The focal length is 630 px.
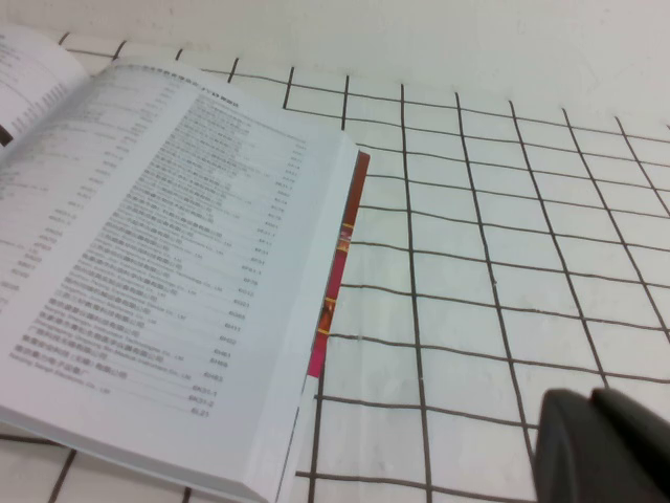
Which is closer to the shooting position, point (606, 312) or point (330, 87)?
point (606, 312)

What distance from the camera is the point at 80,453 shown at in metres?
0.26

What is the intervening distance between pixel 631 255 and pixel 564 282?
0.221 feet

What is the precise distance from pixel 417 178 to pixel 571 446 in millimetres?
368

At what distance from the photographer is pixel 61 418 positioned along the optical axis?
9.70 inches

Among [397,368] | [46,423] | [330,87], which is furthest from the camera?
[330,87]

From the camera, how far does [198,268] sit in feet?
1.07

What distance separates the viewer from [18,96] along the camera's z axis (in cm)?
40.8

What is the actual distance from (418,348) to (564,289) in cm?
11.4

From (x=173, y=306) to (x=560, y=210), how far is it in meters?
0.28

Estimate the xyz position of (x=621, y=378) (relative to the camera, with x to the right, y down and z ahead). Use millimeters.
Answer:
(150, 59, 334)

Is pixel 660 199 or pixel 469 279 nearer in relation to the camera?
pixel 469 279

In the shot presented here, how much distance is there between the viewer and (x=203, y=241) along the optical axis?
13.23 inches

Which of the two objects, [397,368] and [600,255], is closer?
[397,368]

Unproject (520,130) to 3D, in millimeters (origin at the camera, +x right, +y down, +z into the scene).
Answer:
(156, -112, 531)

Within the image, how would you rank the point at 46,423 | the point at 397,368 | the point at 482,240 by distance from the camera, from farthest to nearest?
the point at 482,240 → the point at 397,368 → the point at 46,423

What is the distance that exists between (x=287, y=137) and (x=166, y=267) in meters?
0.16

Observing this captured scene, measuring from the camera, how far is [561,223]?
43.6 cm

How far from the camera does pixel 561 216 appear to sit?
0.44 metres

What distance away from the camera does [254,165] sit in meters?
0.41

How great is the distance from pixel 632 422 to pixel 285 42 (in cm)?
50.2

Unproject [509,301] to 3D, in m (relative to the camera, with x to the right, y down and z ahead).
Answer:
(0.101, 0.021, 0.366)

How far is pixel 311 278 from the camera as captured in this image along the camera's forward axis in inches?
13.40
